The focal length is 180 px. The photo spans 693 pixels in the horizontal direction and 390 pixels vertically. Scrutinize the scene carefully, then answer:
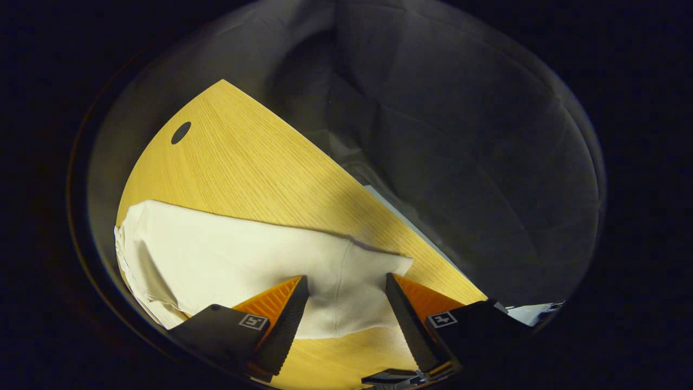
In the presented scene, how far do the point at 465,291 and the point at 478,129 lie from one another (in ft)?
1.278

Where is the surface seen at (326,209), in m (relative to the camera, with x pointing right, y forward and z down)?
(-0.020, 0.164, 0.011)

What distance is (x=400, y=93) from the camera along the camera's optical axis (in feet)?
1.227

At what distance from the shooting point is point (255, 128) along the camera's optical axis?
0.194 m

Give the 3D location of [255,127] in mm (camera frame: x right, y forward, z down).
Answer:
(-127, 195, -113)

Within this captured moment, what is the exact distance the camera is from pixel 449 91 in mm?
277

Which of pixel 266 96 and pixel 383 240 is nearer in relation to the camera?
pixel 383 240

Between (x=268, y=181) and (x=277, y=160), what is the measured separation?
30mm

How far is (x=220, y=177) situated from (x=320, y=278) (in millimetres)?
178

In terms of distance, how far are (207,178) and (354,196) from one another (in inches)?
7.57

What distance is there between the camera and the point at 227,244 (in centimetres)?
14.9

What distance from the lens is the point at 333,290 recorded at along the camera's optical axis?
14.4 cm

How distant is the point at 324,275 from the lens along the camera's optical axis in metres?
0.147

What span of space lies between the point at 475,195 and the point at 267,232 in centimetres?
53.7

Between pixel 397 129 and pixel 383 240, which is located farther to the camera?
pixel 397 129

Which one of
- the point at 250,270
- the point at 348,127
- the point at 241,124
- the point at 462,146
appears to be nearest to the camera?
the point at 250,270

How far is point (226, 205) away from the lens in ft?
0.533

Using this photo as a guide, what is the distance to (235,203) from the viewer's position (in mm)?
163

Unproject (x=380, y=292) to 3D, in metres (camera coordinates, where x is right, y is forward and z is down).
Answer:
(0.031, 0.143, 0.101)

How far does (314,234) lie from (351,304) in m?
0.087

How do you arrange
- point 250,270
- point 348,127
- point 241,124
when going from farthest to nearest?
1. point 348,127
2. point 241,124
3. point 250,270

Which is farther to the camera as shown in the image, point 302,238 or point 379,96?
point 379,96

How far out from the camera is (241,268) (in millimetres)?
144
